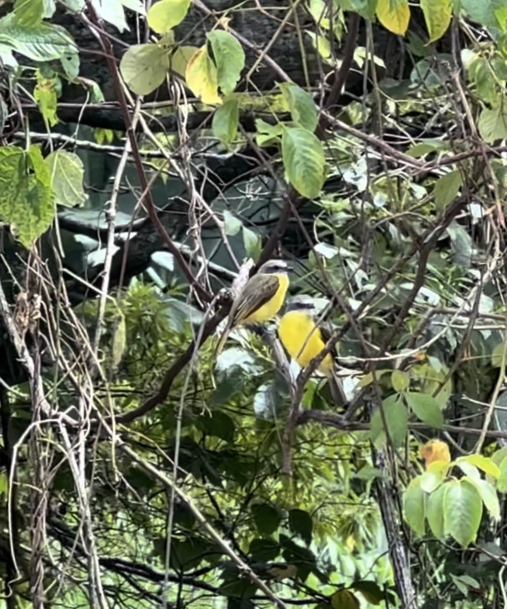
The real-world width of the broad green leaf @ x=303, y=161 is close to 0.04 m.
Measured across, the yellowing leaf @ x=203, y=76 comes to 0.03 m.
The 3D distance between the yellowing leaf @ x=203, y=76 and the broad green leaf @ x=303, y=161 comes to 0.17 m.
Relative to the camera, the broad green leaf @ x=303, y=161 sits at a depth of 1.49 m.
